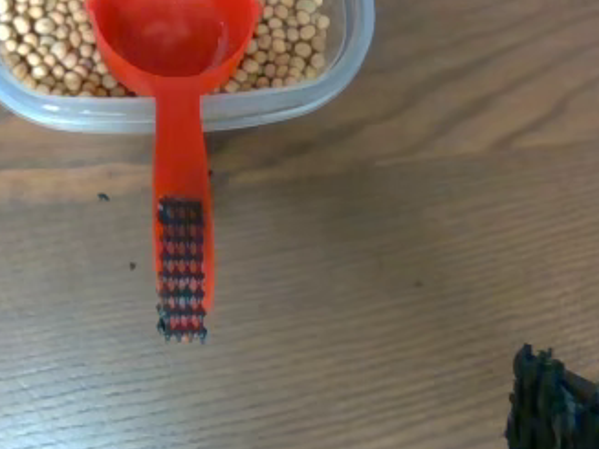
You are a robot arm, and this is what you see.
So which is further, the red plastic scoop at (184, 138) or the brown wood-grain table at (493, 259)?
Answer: The brown wood-grain table.
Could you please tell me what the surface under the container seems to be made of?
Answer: It seems to be made of wood, or something with a wood-grain finish.
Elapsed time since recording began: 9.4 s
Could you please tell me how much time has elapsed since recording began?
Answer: 9.4 seconds have elapsed since recording began.
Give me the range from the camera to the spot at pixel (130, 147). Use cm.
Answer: Roughly 28.2 centimeters.
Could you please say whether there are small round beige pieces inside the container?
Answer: Yes, there are.
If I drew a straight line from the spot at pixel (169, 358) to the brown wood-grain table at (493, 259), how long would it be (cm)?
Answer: Roughly 17.6 centimeters.
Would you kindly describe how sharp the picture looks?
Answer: Somewhat soft and blurry.
